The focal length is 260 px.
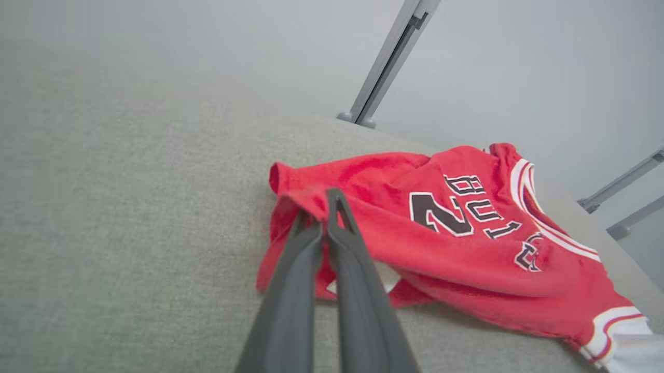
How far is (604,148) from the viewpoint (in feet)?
2.66

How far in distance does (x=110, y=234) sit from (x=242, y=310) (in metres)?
0.09

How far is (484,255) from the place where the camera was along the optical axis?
0.658 ft

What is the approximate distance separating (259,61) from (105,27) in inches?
11.77

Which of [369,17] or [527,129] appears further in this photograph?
[527,129]

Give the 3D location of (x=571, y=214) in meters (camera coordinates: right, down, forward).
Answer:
(0.414, 0.061, 0.422)

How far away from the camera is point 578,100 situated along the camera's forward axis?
26.80 inches

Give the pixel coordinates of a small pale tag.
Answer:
[386,274]

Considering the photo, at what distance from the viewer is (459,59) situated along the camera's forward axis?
587 millimetres

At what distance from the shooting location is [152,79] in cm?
27.3

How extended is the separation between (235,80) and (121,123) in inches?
16.23

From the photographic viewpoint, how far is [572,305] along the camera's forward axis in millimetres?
219

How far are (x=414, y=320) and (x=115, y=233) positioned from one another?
19.6 cm

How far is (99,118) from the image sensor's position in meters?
0.20

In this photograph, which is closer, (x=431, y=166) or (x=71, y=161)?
(x=71, y=161)

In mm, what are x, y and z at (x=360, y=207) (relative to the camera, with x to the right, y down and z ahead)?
(20, 20, 173)

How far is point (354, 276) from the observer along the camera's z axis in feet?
0.22

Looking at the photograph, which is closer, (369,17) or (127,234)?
(127,234)
